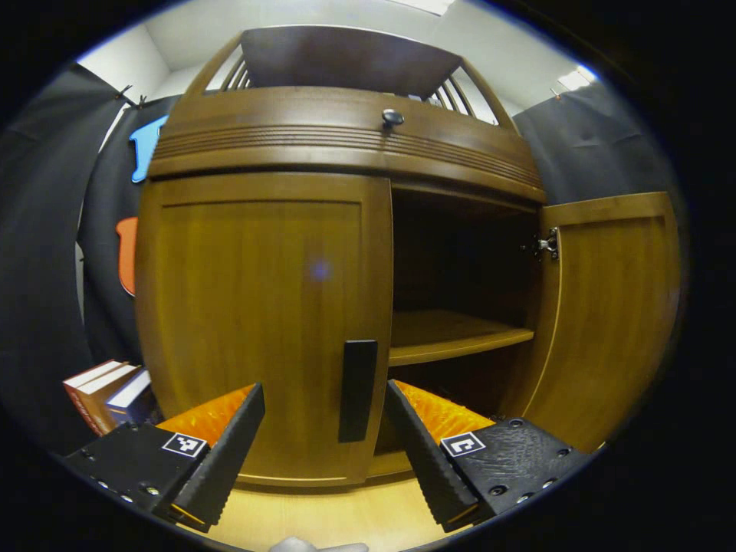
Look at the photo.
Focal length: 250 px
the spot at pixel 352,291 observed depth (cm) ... 22
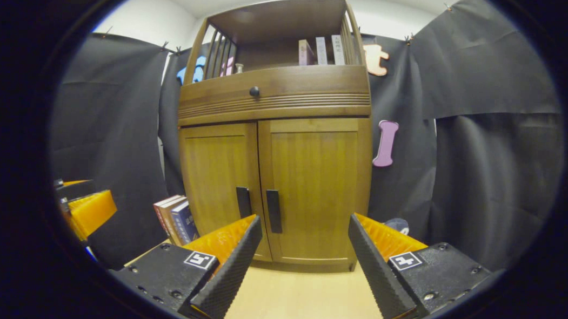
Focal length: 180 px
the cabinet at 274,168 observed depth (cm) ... 44
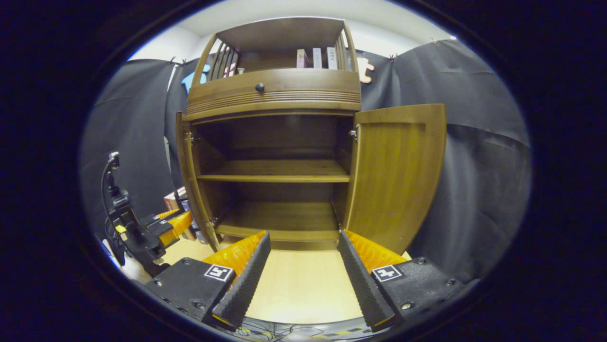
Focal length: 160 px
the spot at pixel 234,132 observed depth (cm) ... 73
